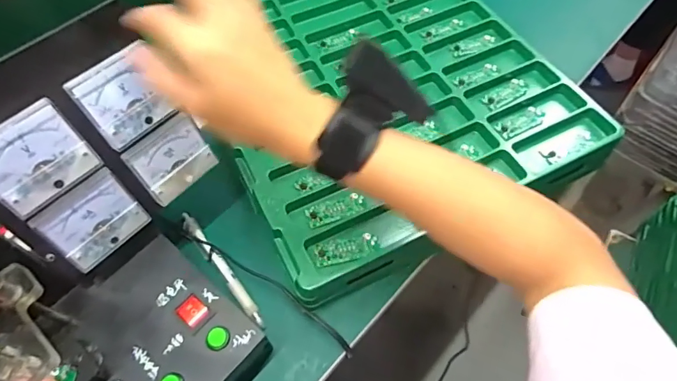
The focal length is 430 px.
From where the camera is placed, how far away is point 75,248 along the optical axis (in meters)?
0.326

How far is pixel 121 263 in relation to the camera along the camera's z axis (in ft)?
1.231

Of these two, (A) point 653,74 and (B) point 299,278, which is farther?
(A) point 653,74

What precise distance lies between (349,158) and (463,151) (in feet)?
0.691

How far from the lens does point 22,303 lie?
28.3cm

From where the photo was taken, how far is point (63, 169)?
0.301m

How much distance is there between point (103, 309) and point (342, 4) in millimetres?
455

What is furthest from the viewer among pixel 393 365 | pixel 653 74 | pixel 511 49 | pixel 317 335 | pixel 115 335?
pixel 393 365

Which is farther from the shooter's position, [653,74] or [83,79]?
[653,74]

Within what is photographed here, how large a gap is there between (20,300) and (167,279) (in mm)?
104

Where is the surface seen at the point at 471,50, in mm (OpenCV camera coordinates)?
(162, -171, 528)

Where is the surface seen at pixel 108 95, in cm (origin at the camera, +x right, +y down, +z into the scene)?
(-16.6, -6.9, 31.2)

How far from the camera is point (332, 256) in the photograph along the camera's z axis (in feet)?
1.275

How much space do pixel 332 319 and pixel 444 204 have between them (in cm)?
16.9

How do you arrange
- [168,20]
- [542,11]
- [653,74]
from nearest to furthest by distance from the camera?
[168,20]
[542,11]
[653,74]

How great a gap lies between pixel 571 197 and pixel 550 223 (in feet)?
3.928

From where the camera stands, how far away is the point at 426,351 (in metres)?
1.050

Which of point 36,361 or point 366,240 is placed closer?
point 36,361

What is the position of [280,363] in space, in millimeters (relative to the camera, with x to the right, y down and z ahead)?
(-51, 152, 379)

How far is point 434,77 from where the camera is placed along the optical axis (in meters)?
0.497

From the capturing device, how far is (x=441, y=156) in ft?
0.946

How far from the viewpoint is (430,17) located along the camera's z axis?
0.559m

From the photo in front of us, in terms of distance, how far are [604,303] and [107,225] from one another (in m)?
0.348
